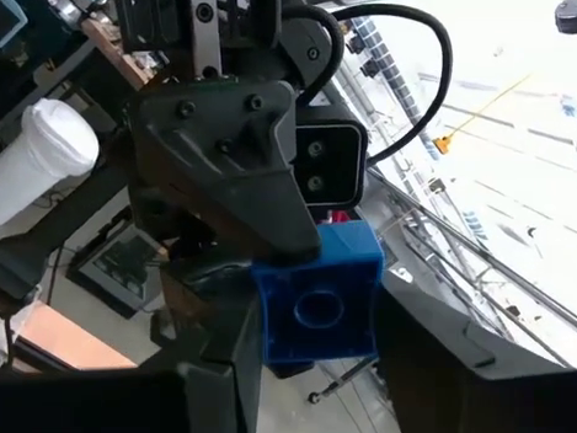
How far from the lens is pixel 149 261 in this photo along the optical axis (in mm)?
2183

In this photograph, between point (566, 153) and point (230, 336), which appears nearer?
point (230, 336)

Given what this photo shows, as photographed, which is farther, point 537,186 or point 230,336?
point 537,186

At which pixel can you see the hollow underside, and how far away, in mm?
(316, 311), 104 mm

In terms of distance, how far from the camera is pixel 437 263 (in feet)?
14.309

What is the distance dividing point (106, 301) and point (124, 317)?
14.3cm

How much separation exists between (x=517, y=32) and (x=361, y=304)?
3370 millimetres

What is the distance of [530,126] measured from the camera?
10.624 ft

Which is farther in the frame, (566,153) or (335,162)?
(566,153)

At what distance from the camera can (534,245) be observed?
153.85 inches

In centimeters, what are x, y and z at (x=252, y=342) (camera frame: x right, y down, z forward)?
(-0.8, 2.6, 8.3)

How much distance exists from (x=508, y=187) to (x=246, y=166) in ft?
14.101

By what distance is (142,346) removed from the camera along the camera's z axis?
2.204m

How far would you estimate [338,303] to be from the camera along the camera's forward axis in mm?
103

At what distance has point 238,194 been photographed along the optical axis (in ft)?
0.369

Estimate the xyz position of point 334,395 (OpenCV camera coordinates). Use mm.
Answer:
(460, 1819, 4031)

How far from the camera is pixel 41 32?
2.085 metres

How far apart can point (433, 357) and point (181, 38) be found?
13.2 centimetres
